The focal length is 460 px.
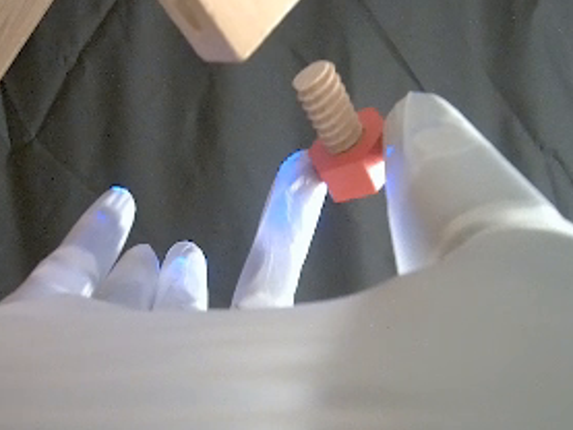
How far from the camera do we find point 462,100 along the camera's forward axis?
0.695m

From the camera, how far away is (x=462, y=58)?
0.684 m

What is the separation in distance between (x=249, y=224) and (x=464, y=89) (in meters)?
0.334

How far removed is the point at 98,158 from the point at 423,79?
0.431 metres

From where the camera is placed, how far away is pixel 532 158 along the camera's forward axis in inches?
29.49

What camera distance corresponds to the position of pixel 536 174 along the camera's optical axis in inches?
29.80

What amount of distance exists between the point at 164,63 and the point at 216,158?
12.0cm

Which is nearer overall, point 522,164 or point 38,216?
point 38,216

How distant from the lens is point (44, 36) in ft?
1.665

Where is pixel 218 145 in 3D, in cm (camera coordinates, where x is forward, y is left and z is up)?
(58.6, 8.9, 7.9)

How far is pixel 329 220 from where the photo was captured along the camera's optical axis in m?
0.664

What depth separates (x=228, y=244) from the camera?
24.08 inches

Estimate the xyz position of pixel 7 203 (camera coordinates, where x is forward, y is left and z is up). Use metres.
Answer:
(0.526, 0.347, 0.015)

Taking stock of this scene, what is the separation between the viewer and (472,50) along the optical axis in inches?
27.02

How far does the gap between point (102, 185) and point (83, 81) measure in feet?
0.368

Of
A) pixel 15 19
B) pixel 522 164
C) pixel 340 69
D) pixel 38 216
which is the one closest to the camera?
pixel 15 19
